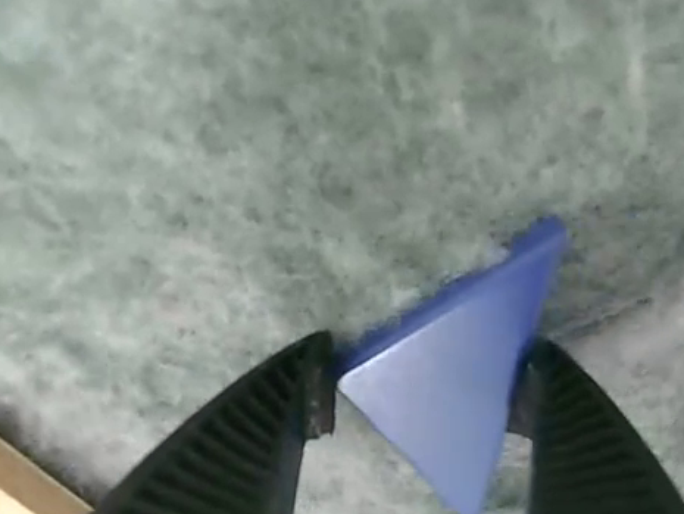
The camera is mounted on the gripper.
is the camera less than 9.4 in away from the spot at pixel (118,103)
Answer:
yes
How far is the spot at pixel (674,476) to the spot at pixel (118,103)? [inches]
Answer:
about 4.8 in
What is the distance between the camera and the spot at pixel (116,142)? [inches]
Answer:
about 4.3 in
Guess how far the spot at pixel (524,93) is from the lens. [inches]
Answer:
about 3.8 in
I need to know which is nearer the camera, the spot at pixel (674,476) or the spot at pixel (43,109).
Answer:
the spot at pixel (43,109)
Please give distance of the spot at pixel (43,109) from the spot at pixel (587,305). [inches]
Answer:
about 3.7 in
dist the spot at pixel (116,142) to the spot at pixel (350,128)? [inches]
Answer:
about 1.5 in
